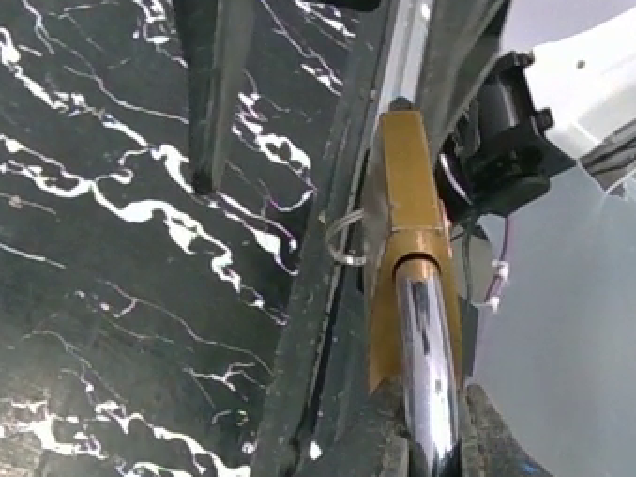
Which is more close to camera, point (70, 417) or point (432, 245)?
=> point (432, 245)
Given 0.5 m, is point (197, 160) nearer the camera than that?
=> yes
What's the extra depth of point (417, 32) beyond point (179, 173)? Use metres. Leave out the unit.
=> 0.253
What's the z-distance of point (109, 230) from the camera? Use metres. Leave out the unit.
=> 0.456
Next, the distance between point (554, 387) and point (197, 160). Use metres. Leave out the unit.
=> 0.529
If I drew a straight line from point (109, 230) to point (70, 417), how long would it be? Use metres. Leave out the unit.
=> 0.107
